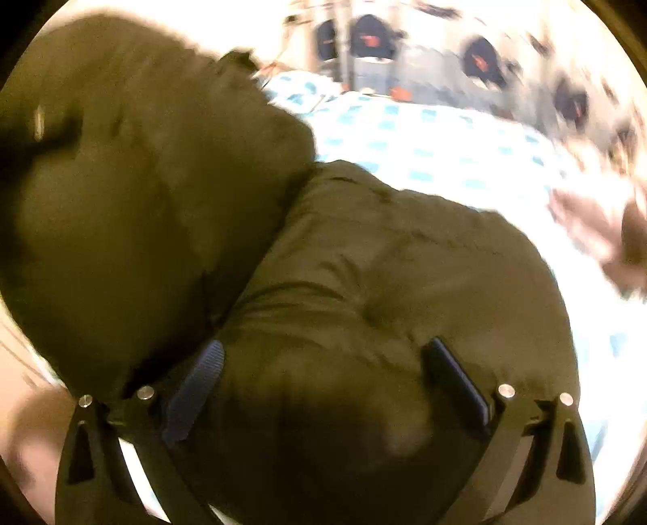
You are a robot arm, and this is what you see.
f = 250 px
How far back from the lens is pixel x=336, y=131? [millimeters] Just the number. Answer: 587
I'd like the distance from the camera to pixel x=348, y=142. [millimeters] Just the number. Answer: 549
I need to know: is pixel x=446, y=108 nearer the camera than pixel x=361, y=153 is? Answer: No.
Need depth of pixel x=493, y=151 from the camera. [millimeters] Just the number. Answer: 491
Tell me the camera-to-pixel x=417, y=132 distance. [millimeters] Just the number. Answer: 560
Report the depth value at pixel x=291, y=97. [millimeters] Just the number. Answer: 660
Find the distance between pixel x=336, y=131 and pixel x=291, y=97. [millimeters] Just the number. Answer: 248
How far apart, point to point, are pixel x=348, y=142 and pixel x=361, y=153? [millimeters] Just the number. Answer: 72
